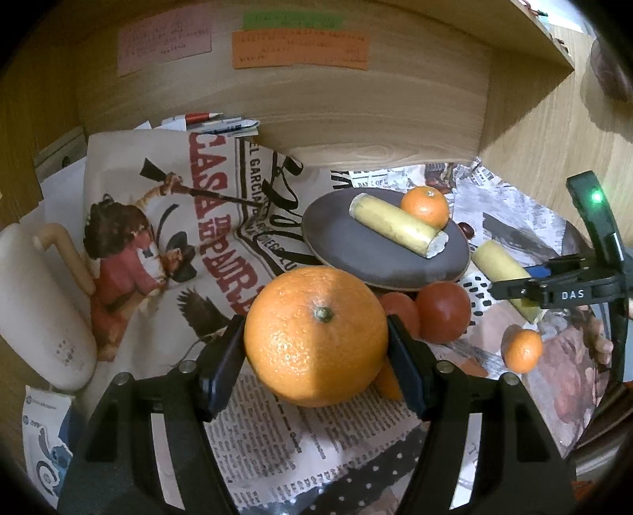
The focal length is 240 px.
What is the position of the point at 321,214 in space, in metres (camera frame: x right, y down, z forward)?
(0.005, -0.049, 0.289)

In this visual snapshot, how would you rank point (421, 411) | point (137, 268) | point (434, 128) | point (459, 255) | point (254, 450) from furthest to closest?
point (434, 128), point (459, 255), point (137, 268), point (254, 450), point (421, 411)

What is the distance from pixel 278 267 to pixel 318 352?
160mm

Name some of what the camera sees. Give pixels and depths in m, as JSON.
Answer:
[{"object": "newspaper", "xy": [277, 444], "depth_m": 0.106}, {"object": "big orange", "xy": [315, 336], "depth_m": 0.086}]

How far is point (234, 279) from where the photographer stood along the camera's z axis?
220 millimetres

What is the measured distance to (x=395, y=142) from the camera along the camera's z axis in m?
0.398

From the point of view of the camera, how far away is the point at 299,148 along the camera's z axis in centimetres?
36.0

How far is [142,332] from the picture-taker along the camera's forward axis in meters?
0.157

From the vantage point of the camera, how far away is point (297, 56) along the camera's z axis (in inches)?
10.39

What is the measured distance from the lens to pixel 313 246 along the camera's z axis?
234mm

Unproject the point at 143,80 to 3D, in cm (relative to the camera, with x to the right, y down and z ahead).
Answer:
(-24.4, -24.6, 20.6)

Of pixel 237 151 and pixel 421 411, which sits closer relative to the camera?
pixel 421 411

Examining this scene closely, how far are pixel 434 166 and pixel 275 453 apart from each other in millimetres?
529

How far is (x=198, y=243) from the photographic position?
236 mm

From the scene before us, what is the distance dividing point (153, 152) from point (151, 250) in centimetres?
9.6

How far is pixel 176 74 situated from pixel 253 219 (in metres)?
0.247

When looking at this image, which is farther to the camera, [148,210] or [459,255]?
[459,255]

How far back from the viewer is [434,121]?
15.18 inches
